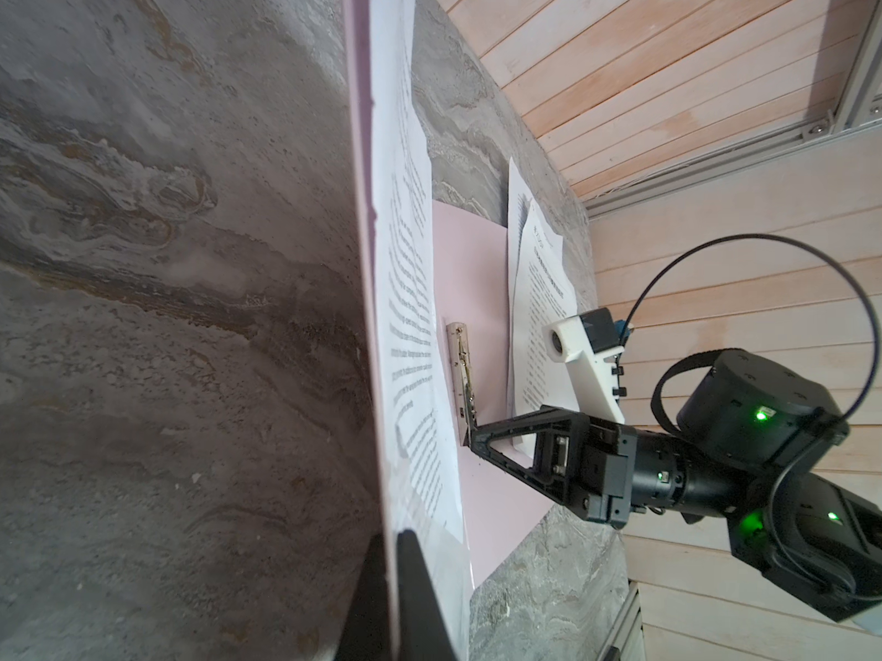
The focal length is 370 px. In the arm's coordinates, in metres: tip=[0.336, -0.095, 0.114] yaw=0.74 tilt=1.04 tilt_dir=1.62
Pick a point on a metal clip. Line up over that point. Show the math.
Metal clip: at (464, 373)
Going straight down, the gripper lands at: (213, 511)
Gap right in the image ≈ 0.206 m
Gap up in the image ≈ 0.083 m
Image right, in the arm's axes = (cos(yaw), sin(yaw)) = (cos(0.74), sin(0.74)) = (0.738, 0.674)
Image up, in the arm's axes = (-sin(yaw), cos(yaw)) = (-0.674, 0.738)
Move = gap right × image right + gap up × image up = 0.206 × (0.738, 0.674) + 0.083 × (-0.674, 0.738) = (0.096, 0.200) m
New position = tip + move = (0.336, -0.095) + (0.096, 0.200) = (0.432, 0.105) m
Length of the move = √(0.096² + 0.200²) = 0.222 m
Lined up before the move (within 0.02 m)? 0.222 ≥ 0.02, so no
